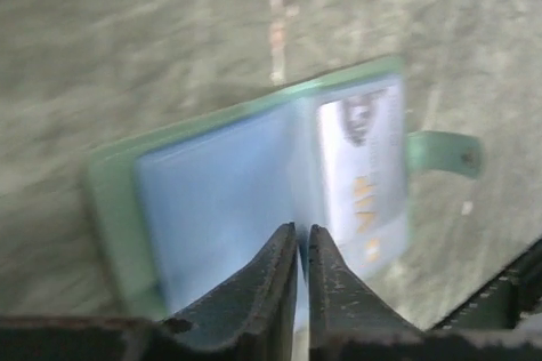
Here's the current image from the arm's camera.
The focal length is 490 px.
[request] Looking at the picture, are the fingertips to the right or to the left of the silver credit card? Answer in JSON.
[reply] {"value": "left"}
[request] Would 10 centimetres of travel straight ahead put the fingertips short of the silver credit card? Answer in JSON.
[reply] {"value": false}
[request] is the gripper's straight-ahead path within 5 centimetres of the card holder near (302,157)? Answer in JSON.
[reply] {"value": true}
